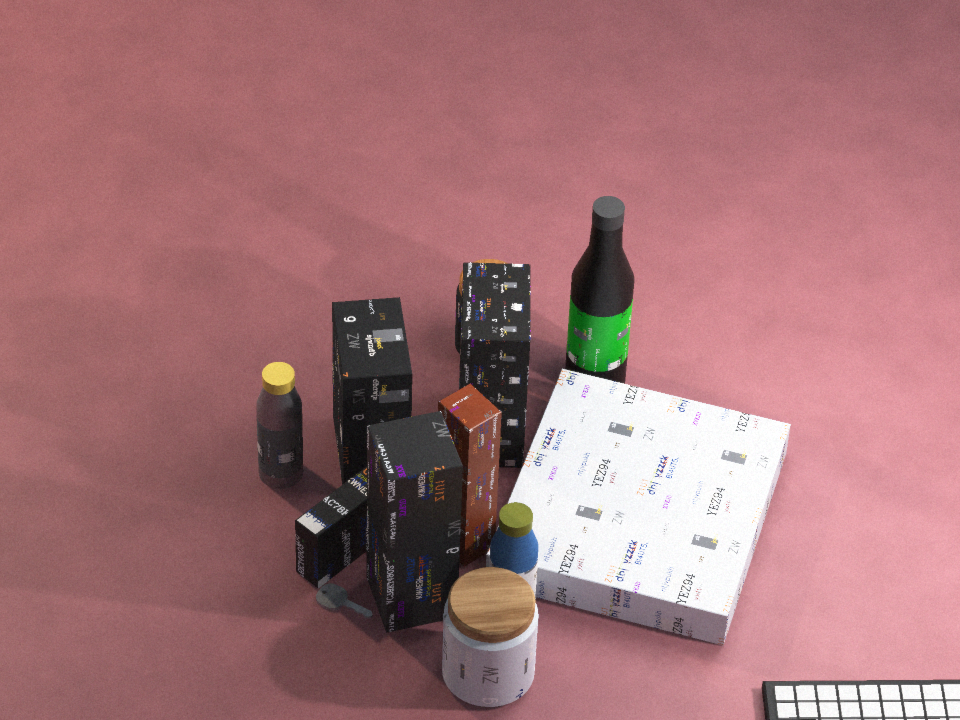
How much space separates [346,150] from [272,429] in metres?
0.49

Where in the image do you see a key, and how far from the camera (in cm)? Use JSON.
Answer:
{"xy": [338, 600], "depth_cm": 284.0}

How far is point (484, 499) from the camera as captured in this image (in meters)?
2.83

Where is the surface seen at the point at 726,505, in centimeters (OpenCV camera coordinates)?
(22.9, 13.5, 288.0)

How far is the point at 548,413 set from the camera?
9.694 ft

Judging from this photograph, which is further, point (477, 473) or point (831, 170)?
point (831, 170)

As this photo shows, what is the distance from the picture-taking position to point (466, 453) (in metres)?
2.77

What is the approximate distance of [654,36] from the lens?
3.41m

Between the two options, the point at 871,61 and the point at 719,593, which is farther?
the point at 871,61

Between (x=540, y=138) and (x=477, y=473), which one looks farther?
(x=540, y=138)

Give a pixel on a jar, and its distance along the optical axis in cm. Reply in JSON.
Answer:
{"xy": [489, 637], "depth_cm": 269.1}

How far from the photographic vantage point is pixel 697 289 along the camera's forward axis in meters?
3.14

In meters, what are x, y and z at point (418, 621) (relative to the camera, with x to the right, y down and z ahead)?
(-0.056, 0.238, 2.821)

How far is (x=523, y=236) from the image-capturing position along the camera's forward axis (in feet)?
10.45

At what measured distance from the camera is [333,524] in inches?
110.64

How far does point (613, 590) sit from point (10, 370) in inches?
25.69

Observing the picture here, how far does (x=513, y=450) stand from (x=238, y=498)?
26.5 cm

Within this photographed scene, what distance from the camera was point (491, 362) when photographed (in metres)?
2.86

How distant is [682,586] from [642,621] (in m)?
0.05
